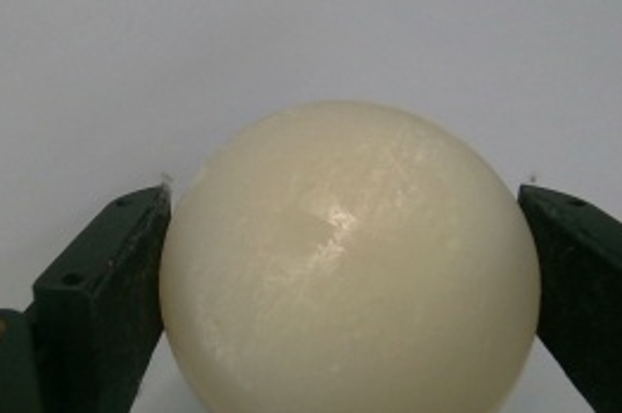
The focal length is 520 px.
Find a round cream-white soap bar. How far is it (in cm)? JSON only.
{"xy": [352, 267], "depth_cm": 7.5}
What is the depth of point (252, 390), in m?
0.072
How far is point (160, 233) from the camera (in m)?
0.089
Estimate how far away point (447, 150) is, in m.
0.085
